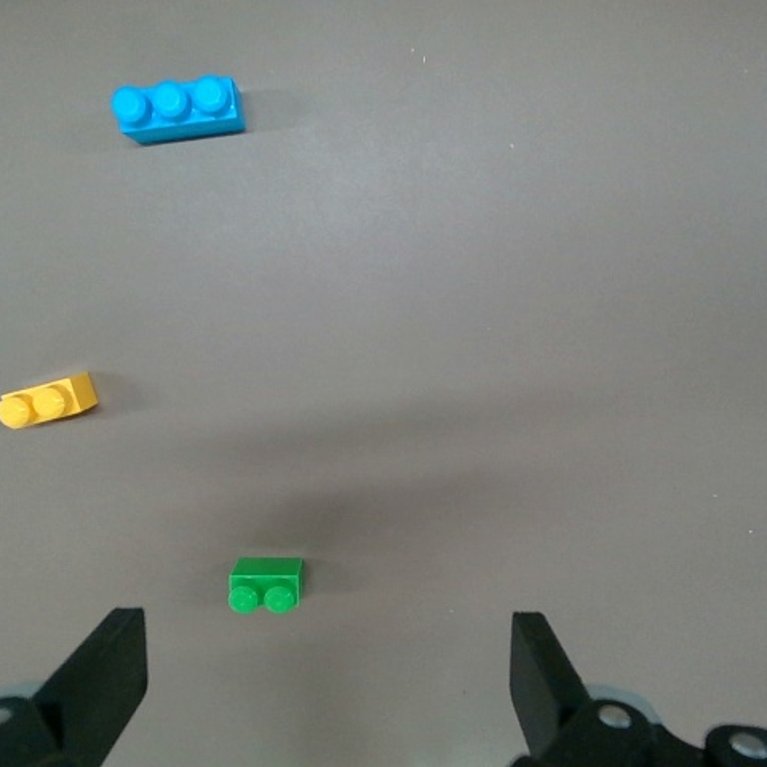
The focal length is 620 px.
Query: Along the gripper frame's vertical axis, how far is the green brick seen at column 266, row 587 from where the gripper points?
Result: Go 14.8 cm down.
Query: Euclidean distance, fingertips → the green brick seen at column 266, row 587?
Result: It's 41.5 cm.
